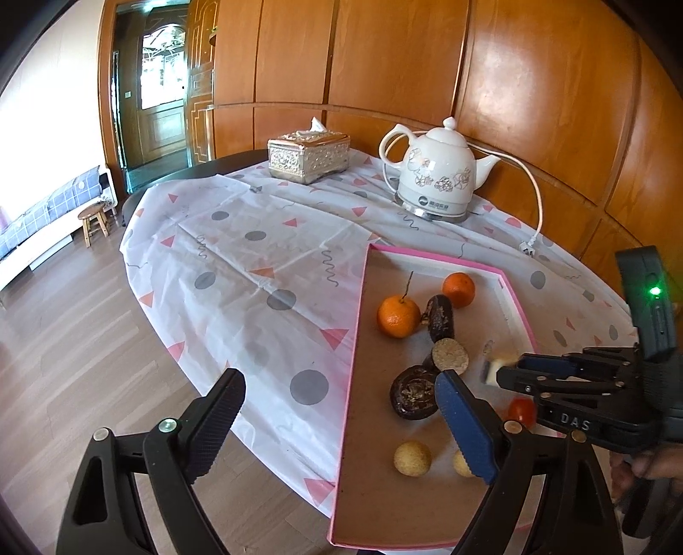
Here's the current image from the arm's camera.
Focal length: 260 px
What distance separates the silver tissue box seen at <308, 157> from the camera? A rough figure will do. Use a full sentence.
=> Along the camera's viewing axis, the silver tissue box seen at <308, 157> is 49 centimetres out.
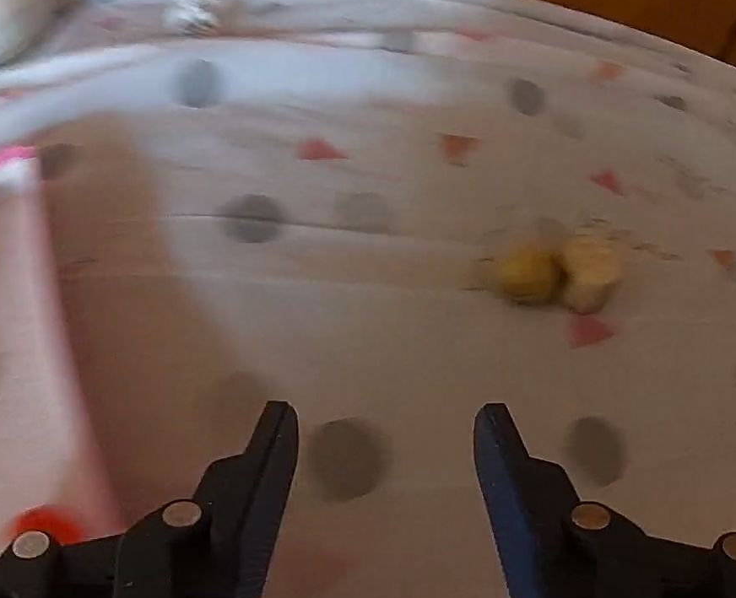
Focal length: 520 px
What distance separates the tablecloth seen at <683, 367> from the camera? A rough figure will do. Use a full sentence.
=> Along the camera's viewing axis, the tablecloth seen at <683, 367> is 23 centimetres out.
